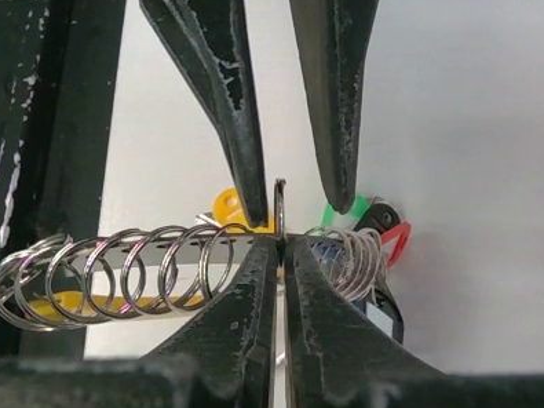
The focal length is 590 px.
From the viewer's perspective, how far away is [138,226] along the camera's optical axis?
0.932 feet

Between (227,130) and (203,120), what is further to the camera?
(203,120)

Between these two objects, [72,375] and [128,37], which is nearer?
[72,375]

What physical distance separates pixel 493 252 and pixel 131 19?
0.736 feet

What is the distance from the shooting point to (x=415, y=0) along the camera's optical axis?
1.090 ft

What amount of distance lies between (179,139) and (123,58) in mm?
57

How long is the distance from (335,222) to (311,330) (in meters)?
0.19

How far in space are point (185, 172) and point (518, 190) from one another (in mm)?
166

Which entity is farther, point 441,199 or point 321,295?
point 441,199

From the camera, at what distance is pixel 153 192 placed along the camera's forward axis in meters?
0.29

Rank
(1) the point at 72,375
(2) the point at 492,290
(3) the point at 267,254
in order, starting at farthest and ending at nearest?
1. (2) the point at 492,290
2. (3) the point at 267,254
3. (1) the point at 72,375

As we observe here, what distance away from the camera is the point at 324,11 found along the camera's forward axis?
0.424 feet

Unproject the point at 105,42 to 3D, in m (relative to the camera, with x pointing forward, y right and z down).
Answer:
(0.324, -0.091, -0.089)

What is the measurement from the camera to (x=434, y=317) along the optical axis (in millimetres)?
269

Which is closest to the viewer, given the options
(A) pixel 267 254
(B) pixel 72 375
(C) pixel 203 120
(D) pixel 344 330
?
(B) pixel 72 375

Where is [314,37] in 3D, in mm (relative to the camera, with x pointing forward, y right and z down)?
(141, 10, -40)

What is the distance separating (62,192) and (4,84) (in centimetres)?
6.6

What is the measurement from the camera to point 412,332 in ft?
0.88

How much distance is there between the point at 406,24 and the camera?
0.33 m

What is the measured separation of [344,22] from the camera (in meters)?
0.13

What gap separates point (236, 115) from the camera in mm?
135

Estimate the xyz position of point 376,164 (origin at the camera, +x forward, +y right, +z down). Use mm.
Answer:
(295, 53, -20)
